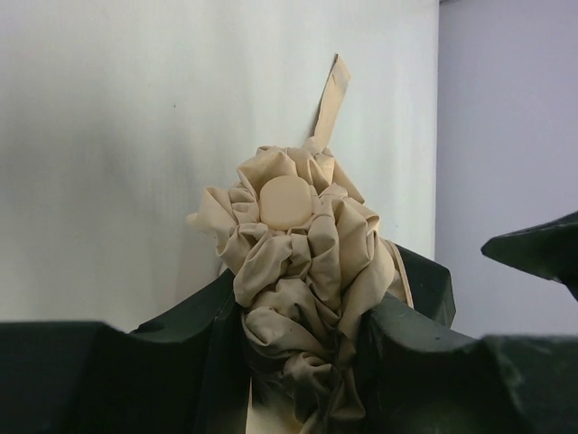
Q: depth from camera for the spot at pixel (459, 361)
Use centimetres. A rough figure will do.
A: 4 cm
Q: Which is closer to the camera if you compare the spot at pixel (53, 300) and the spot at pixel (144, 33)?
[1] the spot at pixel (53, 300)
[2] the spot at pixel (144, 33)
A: [1] the spot at pixel (53, 300)
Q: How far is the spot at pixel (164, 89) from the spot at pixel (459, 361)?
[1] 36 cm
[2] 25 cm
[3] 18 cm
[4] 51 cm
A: [3] 18 cm
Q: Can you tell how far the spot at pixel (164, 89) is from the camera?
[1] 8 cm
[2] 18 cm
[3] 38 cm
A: [2] 18 cm
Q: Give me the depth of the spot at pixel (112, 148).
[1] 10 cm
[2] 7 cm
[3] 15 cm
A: [3] 15 cm
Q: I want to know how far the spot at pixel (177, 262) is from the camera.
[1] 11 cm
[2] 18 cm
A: [2] 18 cm
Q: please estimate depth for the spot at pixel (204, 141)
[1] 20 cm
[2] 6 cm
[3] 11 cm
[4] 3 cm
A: [1] 20 cm
